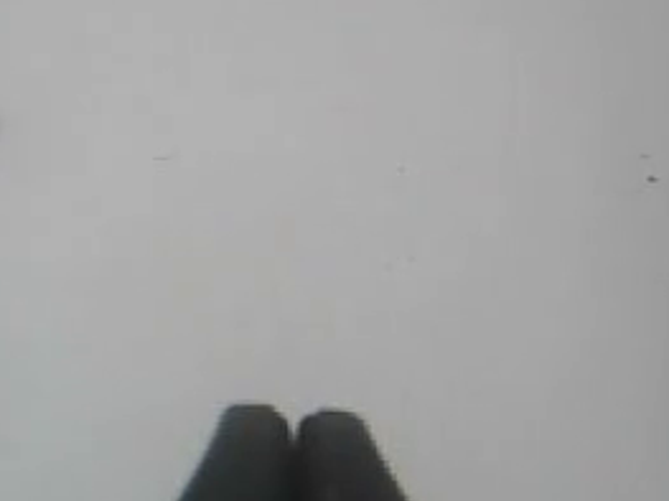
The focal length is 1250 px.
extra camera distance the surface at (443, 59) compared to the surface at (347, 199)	66 mm
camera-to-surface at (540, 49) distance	478 mm
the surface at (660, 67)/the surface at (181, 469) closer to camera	the surface at (181, 469)
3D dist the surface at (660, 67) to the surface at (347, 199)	145 mm
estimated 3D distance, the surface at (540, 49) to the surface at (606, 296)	136 mm
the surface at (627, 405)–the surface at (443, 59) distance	175 mm
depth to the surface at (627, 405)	344 mm
